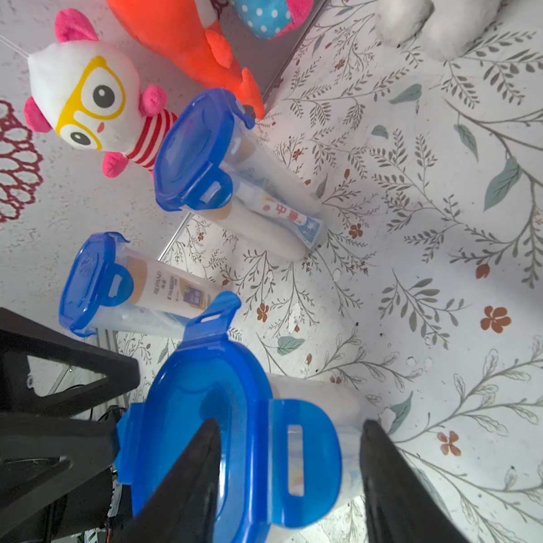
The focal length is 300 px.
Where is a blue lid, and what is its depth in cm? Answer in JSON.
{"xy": [192, 182], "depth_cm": 19.8}
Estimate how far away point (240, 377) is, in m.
0.124
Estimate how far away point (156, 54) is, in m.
0.390
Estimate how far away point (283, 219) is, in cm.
26.2
